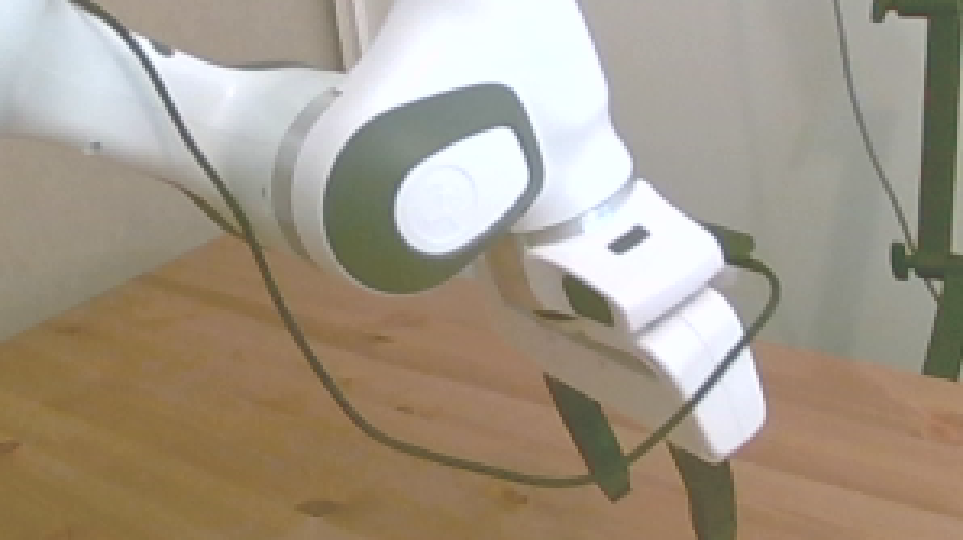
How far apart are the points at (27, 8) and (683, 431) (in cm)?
36.1
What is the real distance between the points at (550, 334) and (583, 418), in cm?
7.1
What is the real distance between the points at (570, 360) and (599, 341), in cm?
4.1
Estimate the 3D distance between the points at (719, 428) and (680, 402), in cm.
2.1
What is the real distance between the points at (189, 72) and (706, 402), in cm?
28.8
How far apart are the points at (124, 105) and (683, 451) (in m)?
0.323
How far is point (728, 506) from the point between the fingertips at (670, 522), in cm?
6.3
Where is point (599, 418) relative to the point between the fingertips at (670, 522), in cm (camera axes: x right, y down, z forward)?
-3.8, -5.4, 1.7
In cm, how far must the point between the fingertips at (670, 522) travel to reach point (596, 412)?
7.2
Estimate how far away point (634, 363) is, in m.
0.621
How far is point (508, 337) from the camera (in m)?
0.740
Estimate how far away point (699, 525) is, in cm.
65.8
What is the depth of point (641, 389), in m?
0.624
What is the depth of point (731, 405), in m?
0.587
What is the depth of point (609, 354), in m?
0.637
